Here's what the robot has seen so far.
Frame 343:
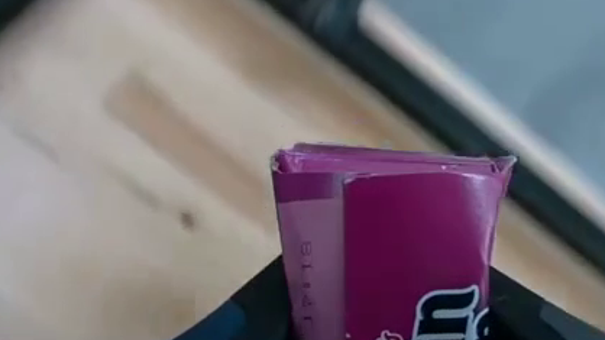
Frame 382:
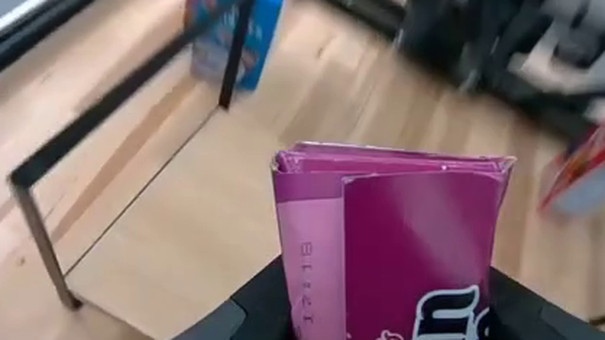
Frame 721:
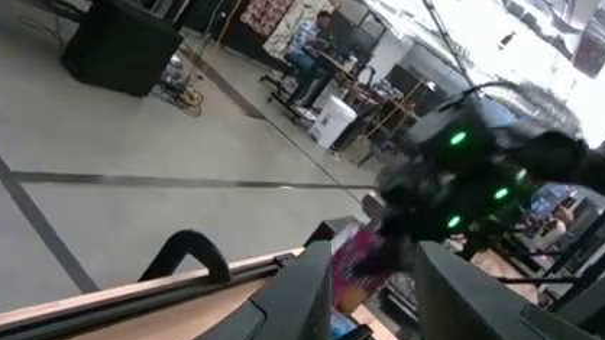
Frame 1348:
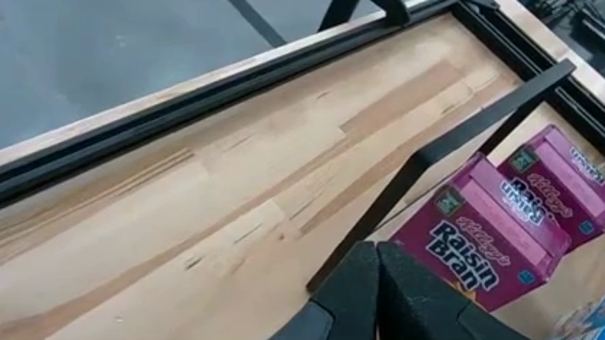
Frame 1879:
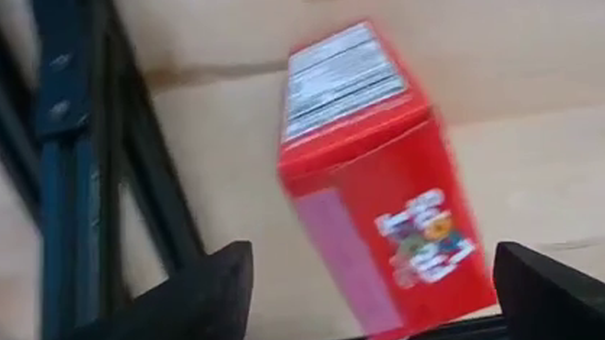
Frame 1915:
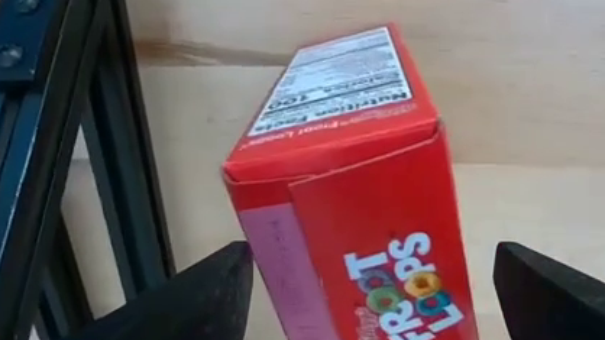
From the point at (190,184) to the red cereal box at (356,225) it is 164 millimeters.
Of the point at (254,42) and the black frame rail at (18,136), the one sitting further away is the point at (254,42).
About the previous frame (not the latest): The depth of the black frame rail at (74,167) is 178 millimeters.
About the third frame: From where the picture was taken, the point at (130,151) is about 3000 millimeters away.
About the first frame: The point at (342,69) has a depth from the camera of 265 millimeters.
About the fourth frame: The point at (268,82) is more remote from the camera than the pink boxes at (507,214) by 236 millimeters.
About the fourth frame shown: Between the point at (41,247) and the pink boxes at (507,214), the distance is 306 millimeters.
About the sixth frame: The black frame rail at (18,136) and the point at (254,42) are 99 millimeters apart.
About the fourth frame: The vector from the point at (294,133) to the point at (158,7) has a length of 1586 millimeters.
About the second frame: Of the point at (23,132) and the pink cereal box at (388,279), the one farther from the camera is the point at (23,132).
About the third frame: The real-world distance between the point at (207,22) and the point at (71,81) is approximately 1842 millimeters.
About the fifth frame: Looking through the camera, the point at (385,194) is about 121 millimeters away.
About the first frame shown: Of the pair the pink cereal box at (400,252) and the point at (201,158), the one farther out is the point at (201,158).
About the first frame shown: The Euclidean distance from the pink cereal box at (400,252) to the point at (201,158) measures 184 millimeters.
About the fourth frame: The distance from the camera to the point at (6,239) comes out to 331 millimeters.
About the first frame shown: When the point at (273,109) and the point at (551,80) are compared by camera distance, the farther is the point at (551,80).
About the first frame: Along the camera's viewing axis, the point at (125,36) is 242 millimeters out.
